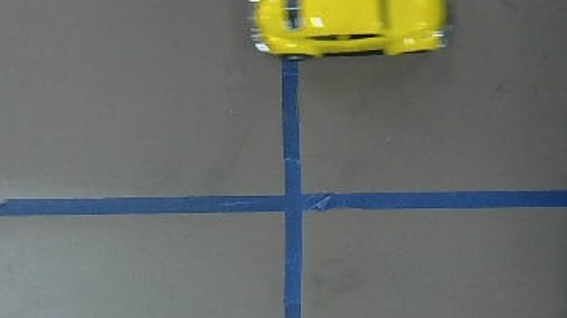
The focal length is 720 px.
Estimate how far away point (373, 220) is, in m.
0.44
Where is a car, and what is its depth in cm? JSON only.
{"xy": [309, 13], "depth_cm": 40.0}
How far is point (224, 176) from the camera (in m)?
0.44
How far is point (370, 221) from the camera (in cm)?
44.3
